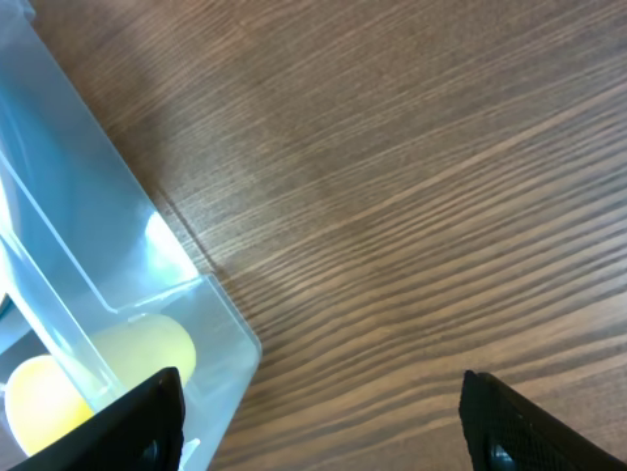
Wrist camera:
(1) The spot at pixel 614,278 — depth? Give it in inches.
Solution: 8.9in.
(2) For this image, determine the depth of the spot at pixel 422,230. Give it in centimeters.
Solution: 24.8cm.
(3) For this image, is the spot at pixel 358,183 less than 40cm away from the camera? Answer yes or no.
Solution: Yes.
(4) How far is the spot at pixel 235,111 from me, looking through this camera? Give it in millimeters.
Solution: 261mm.
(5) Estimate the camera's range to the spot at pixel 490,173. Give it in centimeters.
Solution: 23.2cm.
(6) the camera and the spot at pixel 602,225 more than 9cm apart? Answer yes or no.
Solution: Yes.
